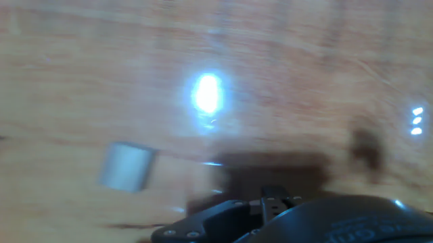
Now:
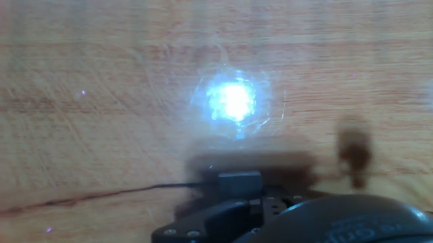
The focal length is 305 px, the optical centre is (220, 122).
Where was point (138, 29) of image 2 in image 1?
out of view
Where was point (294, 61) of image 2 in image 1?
[75, 32]
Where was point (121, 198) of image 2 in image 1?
out of view
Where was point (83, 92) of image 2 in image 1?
out of view
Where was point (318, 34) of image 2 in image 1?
[102, 10]
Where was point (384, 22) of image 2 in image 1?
[167, 10]
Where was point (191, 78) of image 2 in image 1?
out of view
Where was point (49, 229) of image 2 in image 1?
out of view
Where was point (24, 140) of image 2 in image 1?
out of view
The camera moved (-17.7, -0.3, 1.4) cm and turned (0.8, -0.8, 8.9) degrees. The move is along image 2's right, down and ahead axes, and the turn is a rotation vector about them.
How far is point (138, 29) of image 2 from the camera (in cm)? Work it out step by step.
In image 1: out of view, so can't triangulate
Estimated depth ≈ 23.2 cm
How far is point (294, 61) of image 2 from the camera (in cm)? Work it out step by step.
In image 1: (75, 32)
Lens distortion: small
Without the rotation = (75, 32) rotated by (-0.8, 0.8, -8.9) degrees = (69, 60)
Parallax in x = 69 - 294 = -225 px
Pixels from centre = 69 - 220 = -151 px
Depth = (focal length × move right - pixels from centre × move ahead) / parallax = (305 × (-17.7) - (-151) × 1.4) / (-225) = (-5398.5 - (-211.4)) / (-225) = -5187.1 / (-225) = 23.1 cm
